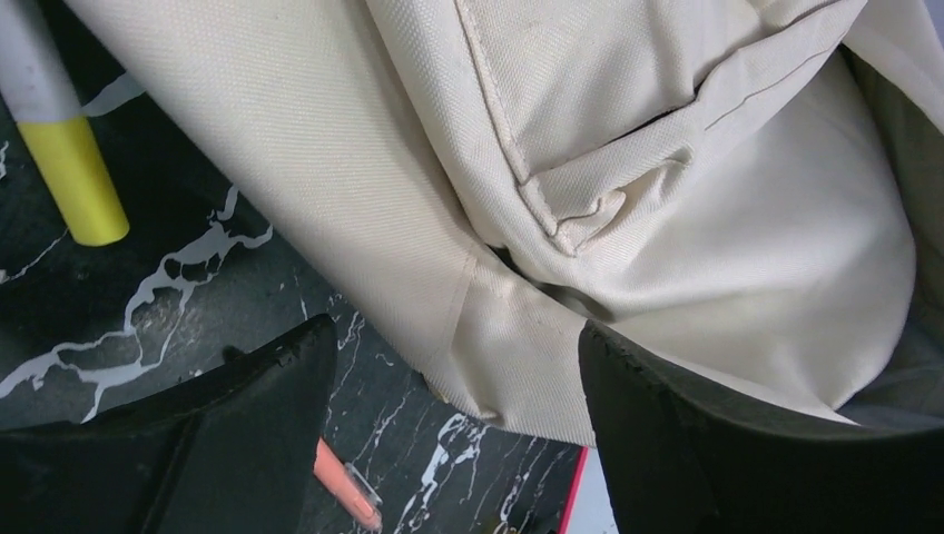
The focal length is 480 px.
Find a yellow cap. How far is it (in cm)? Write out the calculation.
Location: (60, 141)
Endpoints: (51, 122), (111, 242)
Span in the image = sqrt((111 - 51)^2 + (242 - 122)^2) = 134 px
Actual span: about 3.0 cm
Distance = focal length * actual span / span in the image = 480 * 3.0 / 134 = 10.7 cm
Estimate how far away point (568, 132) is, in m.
0.14
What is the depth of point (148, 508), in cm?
6.1
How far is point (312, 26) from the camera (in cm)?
10.3
